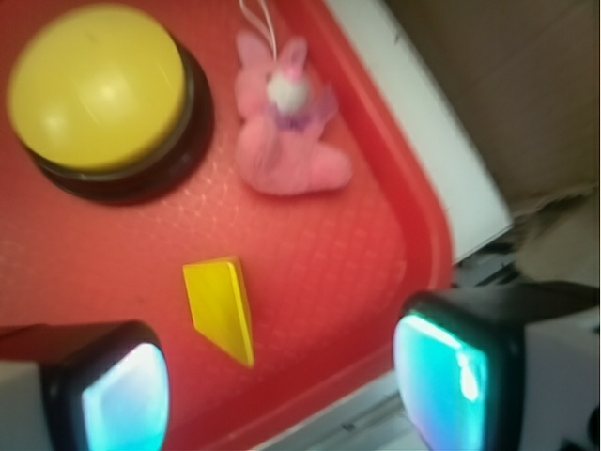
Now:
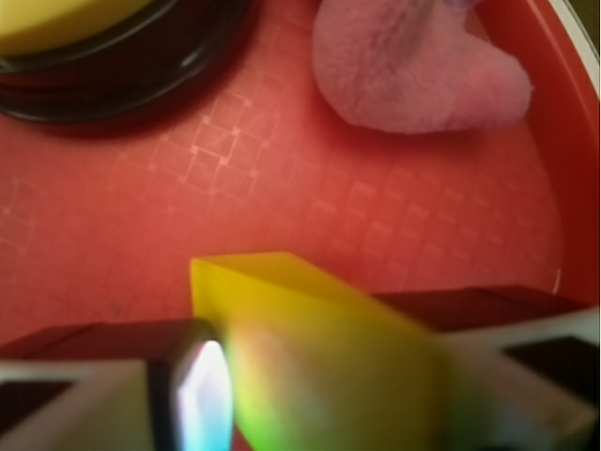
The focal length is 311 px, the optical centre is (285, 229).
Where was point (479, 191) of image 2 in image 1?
[344, 219]
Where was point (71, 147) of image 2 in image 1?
[112, 211]
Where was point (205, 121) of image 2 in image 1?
[186, 192]
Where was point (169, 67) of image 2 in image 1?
[166, 169]
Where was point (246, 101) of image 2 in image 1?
[208, 180]
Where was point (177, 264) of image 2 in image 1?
[174, 271]
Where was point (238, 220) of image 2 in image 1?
[206, 245]
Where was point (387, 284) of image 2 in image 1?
[293, 276]
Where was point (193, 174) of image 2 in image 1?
[181, 221]
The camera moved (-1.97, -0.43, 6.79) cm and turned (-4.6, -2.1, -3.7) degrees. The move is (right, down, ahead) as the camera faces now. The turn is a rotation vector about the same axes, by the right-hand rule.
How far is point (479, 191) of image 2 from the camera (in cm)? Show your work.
In image 1: (344, 219)
Lens distortion: too large to triangulate
Depth by eye ≈ 8.7 cm
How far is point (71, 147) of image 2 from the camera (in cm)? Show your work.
In image 1: (112, 211)
Lens distortion: too large to triangulate
Depth by eye ≈ 7.8 cm
